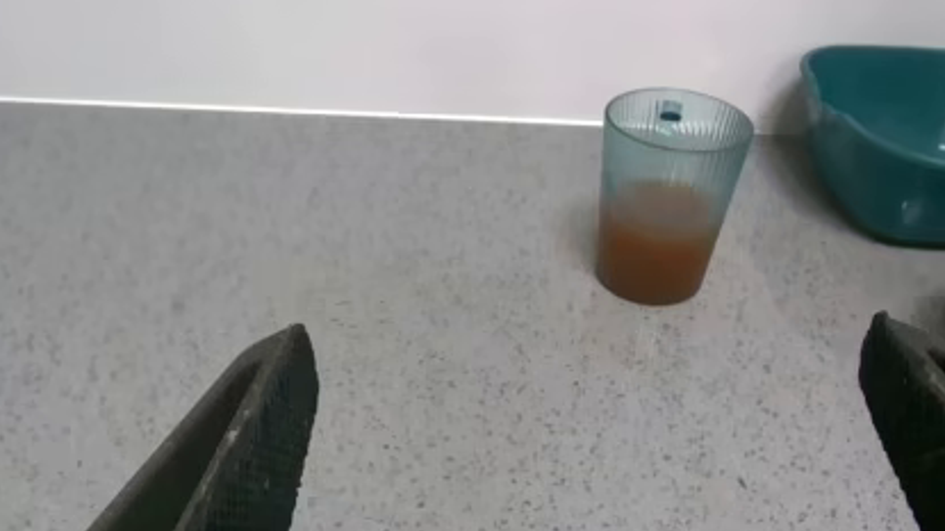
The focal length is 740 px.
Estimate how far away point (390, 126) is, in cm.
63.5
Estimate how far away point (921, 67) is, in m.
0.60
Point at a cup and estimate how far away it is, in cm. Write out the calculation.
Position in the image: (652, 240)
Edge pixels: (669, 303), (680, 89)
Span in pixels = √((680 − 669)² + (303 − 89)²) = 214 px
True span ≈ 13.0 cm
Distance = focal length × true span ÷ span in pixels = 740 × 13.0 ÷ 214 = 45.0 cm
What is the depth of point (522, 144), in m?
0.62
